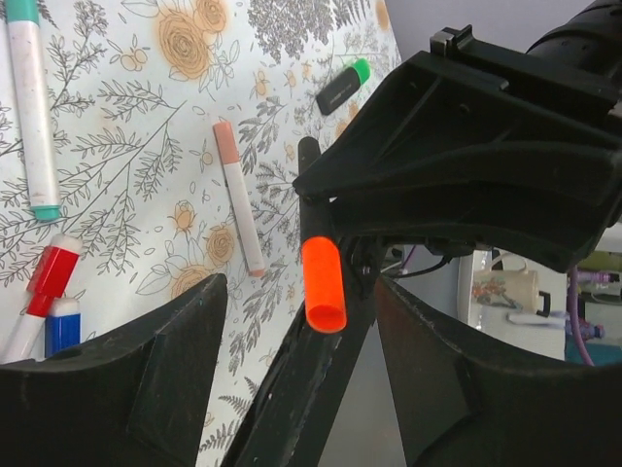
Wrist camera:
The gap from the gripper tips to the orange cap at <325, 299> is around 0.01 m.
The separation between the fingertips and the black marker at <340, 89> measures 0.31 m.
Looking down the gripper's axis, the fingertips are behind the green cap at <362, 65> by 0.35 m.
The off-center distance of the green cap at <362, 65> from the gripper centerline is 0.07 m right.
To line up with the teal cap at <44, 213>, the gripper must shift left.
The teal cap at <44, 213> has a depth from the camera of 0.18 m.
